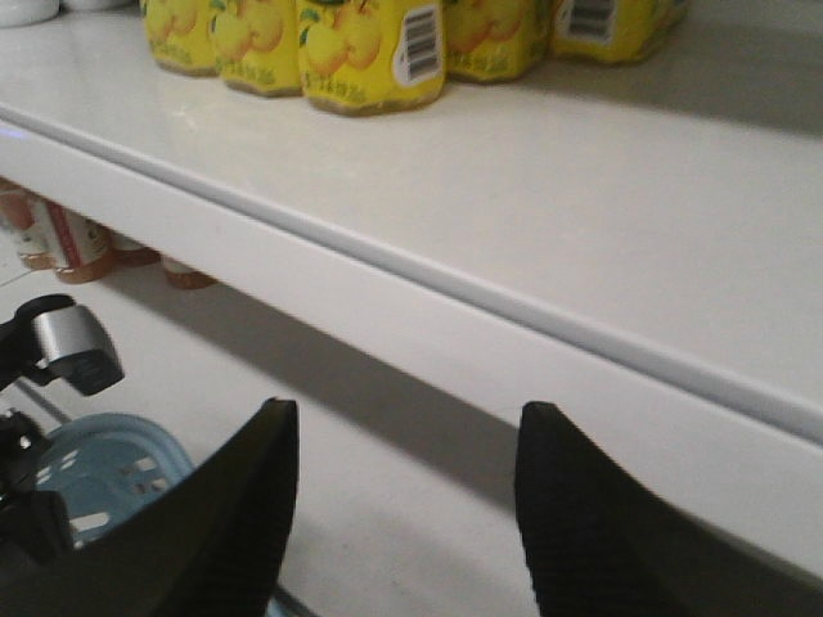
how much sideways and how much vertical for the gripper to target the yellow label seen at (373, 57)
Use a full sentence.

In its own frame, the gripper should go toward the yellow label seen at (373, 57) by 14 millimetres left and 65 millimetres up.

